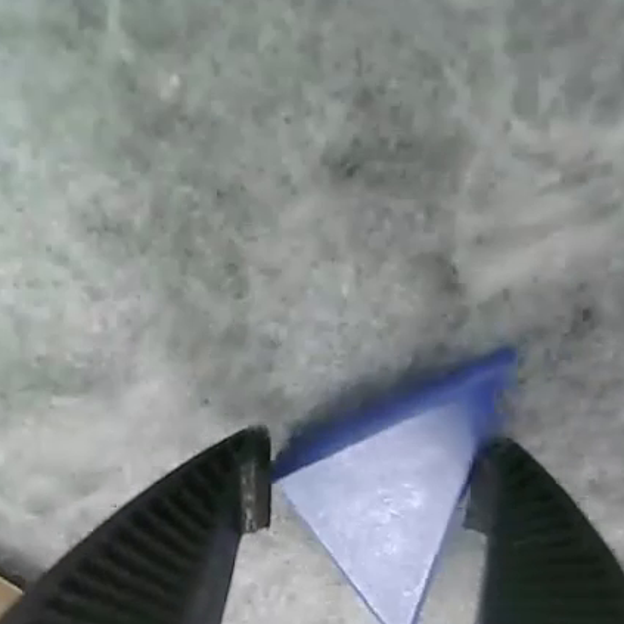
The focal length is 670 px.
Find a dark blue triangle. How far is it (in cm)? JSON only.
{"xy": [397, 497], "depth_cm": 11.3}
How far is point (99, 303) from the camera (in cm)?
11.0
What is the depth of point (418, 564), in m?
0.12
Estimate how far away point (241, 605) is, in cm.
14.6
